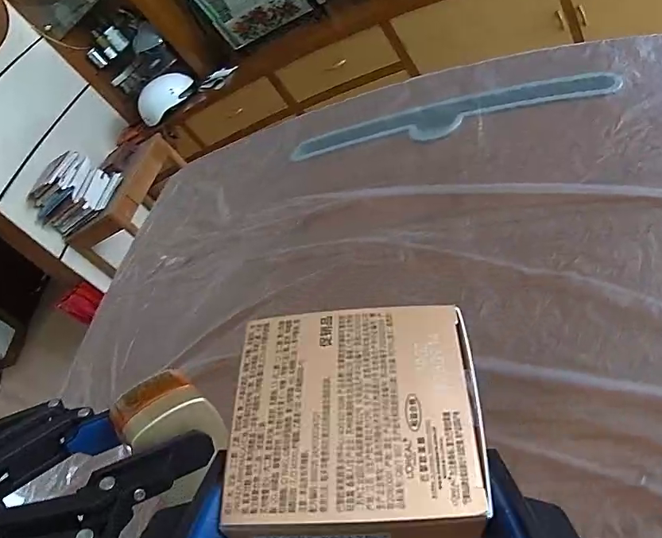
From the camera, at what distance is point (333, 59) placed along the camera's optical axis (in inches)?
63.07

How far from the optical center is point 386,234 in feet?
0.978

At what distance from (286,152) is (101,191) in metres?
1.560

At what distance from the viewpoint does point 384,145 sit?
1.187 ft

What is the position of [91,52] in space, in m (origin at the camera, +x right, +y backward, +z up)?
(-1.126, -1.956, 1.064)

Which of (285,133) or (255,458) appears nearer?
(255,458)

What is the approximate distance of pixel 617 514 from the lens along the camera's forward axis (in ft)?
0.457

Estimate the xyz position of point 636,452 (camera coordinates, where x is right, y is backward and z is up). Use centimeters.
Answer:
(11.6, -14.9, -6.6)

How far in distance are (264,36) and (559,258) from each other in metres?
1.913

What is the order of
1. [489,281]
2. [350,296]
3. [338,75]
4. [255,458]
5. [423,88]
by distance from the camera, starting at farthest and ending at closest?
1. [338,75]
2. [423,88]
3. [350,296]
4. [489,281]
5. [255,458]

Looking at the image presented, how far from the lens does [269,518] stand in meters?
0.087

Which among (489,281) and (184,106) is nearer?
(489,281)

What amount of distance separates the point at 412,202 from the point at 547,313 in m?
0.124

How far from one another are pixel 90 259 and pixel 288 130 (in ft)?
5.697

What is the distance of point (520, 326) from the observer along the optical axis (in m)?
0.211

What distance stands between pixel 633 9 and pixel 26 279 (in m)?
3.634

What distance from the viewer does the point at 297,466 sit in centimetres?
9.5

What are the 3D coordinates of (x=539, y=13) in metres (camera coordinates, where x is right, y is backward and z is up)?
(0.635, -1.308, 0.846)

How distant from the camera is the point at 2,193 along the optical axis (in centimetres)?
162.3

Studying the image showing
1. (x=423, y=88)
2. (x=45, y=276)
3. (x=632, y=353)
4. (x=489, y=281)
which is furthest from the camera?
(x=45, y=276)

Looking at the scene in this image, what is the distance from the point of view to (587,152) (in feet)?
0.832

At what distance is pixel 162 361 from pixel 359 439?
0.283 m

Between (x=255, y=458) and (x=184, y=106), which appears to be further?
(x=184, y=106)
